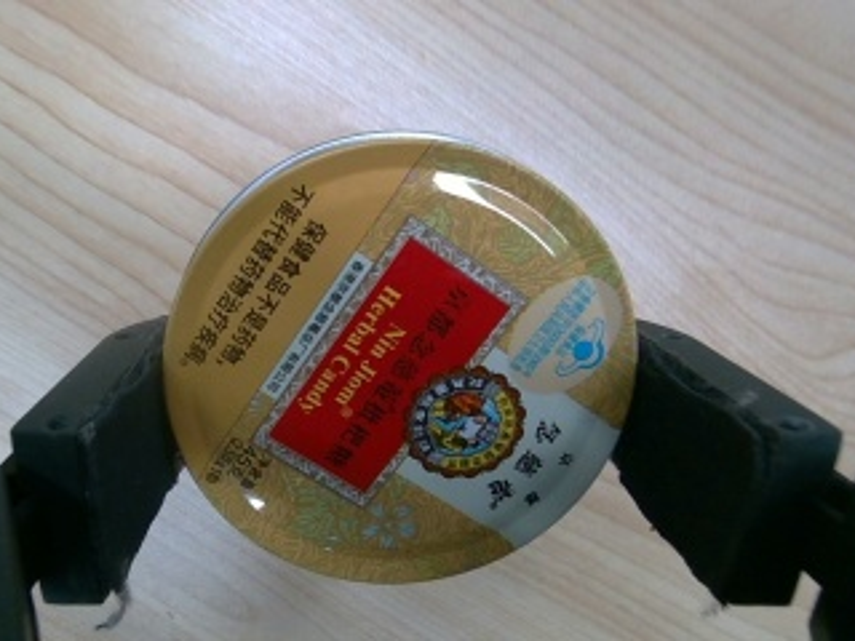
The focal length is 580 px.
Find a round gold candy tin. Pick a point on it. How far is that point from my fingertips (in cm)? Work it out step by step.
Where the fingertips would meet: pixel (389, 353), depth ≈ 11.2 cm
Round gold candy tin: pixel (402, 343), depth ≈ 8.0 cm
Forward = object depth − fingertip depth = 8.0 − 11.2 = -3.2 cm
Right of the fingertips ≈ -0.1 cm
Down from the fingertips ≈ -0.3 cm
Distance = √(forward² + right² + down²) = √((-3.2)² + (-0.1)² + (-0.3)²) = 3.2 cm
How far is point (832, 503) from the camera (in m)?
0.065
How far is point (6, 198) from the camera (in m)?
0.150
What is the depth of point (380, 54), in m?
0.147
